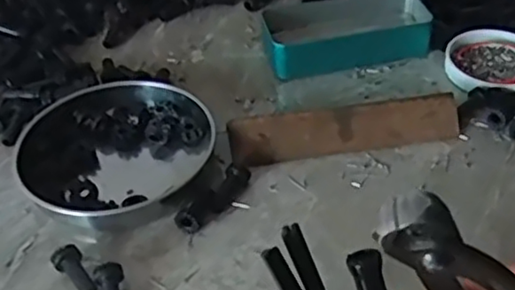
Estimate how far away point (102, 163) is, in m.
0.47
